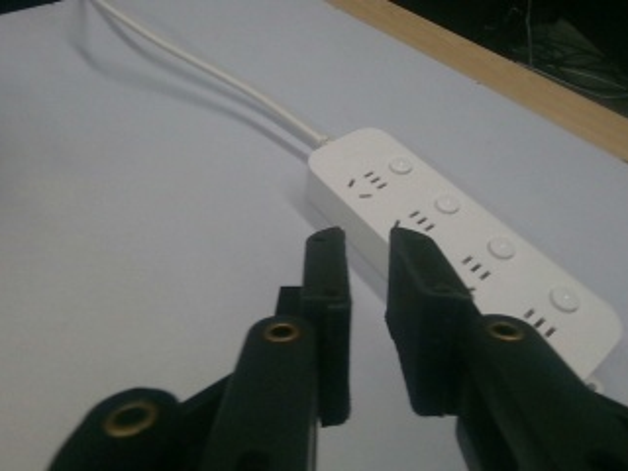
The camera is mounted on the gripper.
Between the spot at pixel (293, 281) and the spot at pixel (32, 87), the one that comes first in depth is the spot at pixel (293, 281).
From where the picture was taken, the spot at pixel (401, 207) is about 26 centimeters away.
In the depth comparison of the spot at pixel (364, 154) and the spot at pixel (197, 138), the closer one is the spot at pixel (364, 154).
